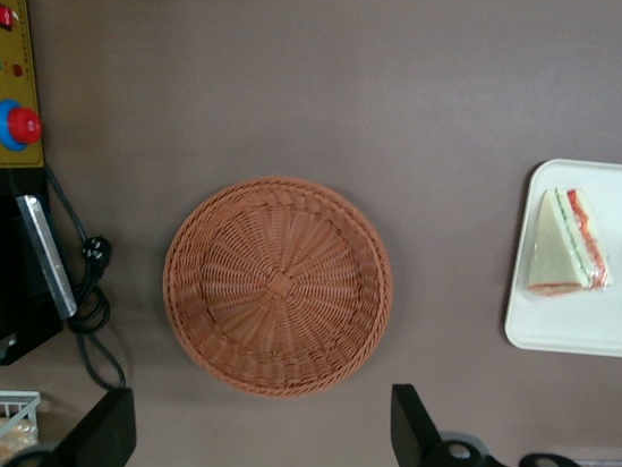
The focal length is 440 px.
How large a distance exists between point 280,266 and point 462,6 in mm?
407

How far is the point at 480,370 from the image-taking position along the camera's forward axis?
0.633m

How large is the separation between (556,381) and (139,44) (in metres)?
0.745

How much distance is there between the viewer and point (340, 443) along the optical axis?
660 millimetres

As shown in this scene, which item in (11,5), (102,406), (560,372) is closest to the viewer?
(102,406)

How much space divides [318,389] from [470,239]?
291 mm

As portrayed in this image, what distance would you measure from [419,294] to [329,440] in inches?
10.46

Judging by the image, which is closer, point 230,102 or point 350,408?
point 230,102

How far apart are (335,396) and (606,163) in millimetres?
495

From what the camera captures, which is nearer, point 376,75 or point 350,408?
point 376,75

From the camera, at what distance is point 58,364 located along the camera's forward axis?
65.4cm

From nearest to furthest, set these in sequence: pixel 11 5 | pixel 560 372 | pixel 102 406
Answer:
1. pixel 102 406
2. pixel 11 5
3. pixel 560 372

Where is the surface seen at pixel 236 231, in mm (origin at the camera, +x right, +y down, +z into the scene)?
(-100, -2, 591)

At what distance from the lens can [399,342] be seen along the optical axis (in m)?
0.629

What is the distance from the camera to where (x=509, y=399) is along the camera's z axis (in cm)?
64.0

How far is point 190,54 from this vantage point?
0.570 metres

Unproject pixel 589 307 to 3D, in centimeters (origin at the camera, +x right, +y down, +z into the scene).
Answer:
(39.8, 10.6, 61.2)

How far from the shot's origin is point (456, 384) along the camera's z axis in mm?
638

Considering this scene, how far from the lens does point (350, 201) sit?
0.595m

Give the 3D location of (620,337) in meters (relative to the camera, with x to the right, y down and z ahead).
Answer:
(0.447, 0.150, 0.618)

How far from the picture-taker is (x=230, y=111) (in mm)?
580

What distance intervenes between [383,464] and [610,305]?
407mm

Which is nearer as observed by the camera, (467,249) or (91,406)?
(467,249)
